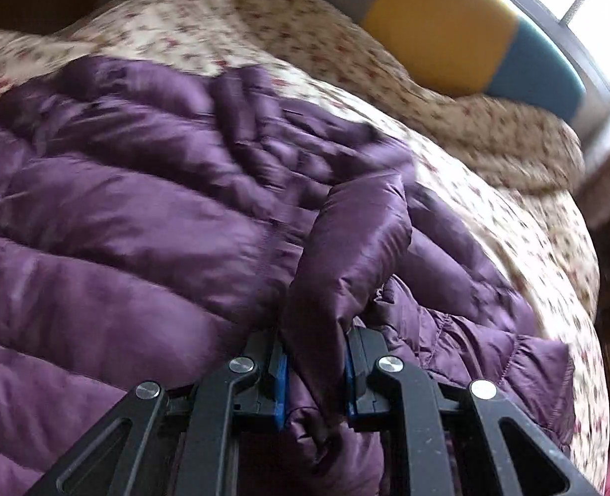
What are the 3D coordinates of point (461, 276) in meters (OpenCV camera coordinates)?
(0.109, 0.021, 0.195)

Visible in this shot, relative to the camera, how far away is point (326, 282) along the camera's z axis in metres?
0.09

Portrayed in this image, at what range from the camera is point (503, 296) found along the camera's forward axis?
205 millimetres

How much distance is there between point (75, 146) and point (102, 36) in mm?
332

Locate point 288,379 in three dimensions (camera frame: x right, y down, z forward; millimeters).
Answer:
(-5, 39, 85)

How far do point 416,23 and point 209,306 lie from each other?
2.631 feet

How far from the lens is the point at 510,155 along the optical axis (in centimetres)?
71.6

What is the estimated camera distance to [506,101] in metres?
0.65

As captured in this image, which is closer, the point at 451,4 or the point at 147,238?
the point at 147,238

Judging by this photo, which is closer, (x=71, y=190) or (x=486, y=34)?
(x=71, y=190)

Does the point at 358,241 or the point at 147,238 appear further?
the point at 147,238

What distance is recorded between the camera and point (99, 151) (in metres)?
0.14

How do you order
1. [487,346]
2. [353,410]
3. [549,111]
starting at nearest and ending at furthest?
1. [353,410]
2. [487,346]
3. [549,111]

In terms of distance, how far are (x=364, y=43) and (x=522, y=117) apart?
50.6 cm

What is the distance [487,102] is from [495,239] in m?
0.59

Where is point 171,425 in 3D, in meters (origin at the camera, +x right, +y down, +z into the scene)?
(-0.034, 0.046, 0.064)

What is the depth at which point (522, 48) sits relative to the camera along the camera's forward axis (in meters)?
0.56

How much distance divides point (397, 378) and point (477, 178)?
1.854ft

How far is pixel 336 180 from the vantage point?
0.668 feet

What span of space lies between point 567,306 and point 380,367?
423mm

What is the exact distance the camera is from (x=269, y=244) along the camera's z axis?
0.559 ft

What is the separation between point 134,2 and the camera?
0.34m

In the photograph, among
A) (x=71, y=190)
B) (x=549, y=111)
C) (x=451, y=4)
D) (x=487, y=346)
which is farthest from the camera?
(x=549, y=111)
